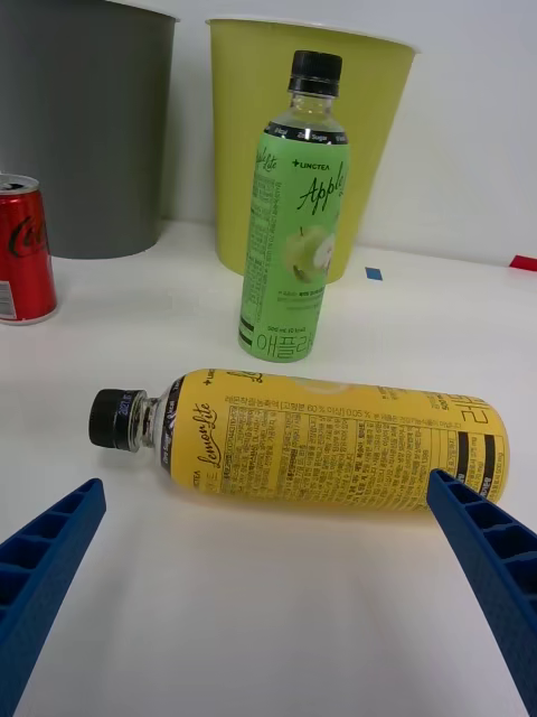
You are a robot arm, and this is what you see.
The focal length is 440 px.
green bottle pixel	<294, 235>
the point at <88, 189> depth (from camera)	0.442 metres
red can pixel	<24, 263>
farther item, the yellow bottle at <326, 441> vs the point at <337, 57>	the point at <337, 57>
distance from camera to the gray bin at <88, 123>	0.408 metres
